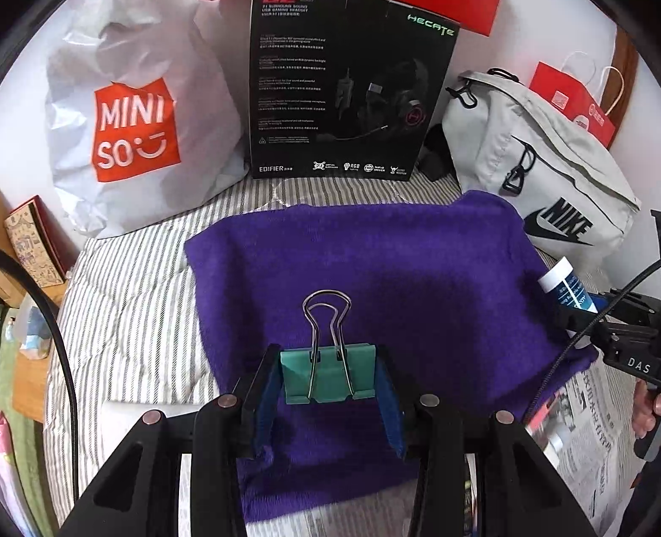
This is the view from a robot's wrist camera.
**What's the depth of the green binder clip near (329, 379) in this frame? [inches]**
4.1

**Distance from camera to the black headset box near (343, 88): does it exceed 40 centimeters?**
No

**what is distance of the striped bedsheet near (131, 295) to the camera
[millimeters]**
187

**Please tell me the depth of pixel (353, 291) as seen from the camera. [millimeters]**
210

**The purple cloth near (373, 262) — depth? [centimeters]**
23.1

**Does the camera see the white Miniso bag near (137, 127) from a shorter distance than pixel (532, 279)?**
Yes

